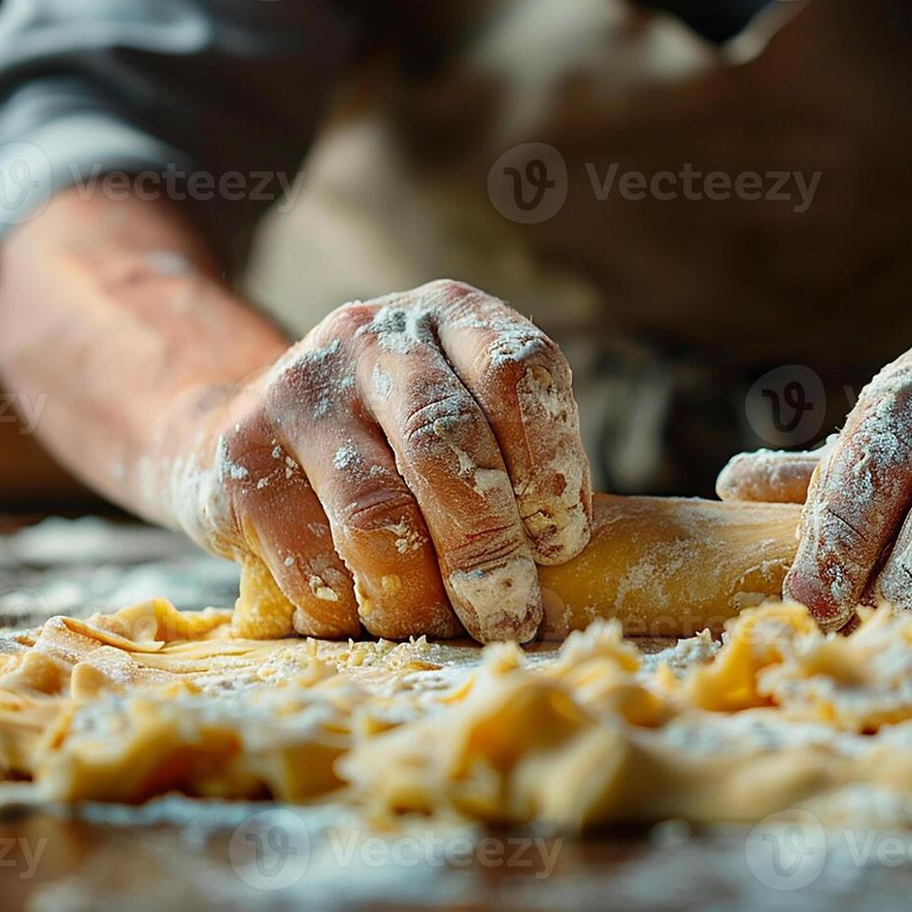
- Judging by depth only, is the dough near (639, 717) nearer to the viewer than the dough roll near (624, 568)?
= yep
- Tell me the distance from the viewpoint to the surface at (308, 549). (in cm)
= 62.2
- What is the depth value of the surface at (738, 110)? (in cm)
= 92.1
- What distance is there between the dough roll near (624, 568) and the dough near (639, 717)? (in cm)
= 13.1
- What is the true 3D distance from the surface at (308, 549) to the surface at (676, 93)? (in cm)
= 35.6
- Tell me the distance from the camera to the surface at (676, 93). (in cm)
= 91.3
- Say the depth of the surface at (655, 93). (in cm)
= 91.6
